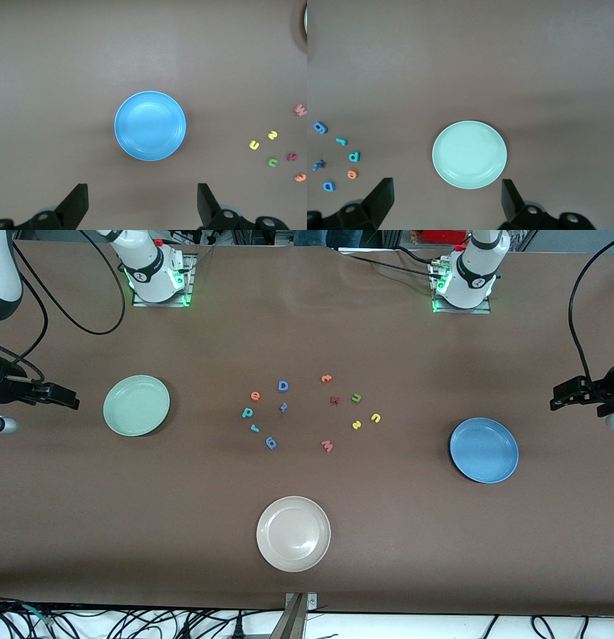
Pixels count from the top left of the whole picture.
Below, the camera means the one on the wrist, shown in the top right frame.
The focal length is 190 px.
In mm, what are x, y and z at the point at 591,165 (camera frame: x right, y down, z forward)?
(358, 137, 508)

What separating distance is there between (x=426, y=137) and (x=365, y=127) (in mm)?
171

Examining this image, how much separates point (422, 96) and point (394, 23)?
0.18 metres

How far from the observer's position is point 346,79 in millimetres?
477

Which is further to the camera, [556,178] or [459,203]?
[459,203]

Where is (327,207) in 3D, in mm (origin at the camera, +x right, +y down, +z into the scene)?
(-422, 289, 580)

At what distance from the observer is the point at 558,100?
1.537 feet

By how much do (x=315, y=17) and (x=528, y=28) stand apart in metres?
0.51

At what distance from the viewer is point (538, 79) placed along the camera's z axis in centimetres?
45.8

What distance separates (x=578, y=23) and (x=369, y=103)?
0.55 m

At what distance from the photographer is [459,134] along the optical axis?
0.50 metres

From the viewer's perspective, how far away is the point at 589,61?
442 mm

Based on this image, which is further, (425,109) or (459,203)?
(459,203)

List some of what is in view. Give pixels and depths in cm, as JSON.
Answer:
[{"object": "green plate", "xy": [470, 155], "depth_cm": 51.2}]

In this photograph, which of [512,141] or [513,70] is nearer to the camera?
[513,70]

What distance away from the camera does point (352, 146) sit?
0.52 metres

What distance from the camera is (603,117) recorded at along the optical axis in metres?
0.47

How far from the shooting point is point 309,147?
0.53 m
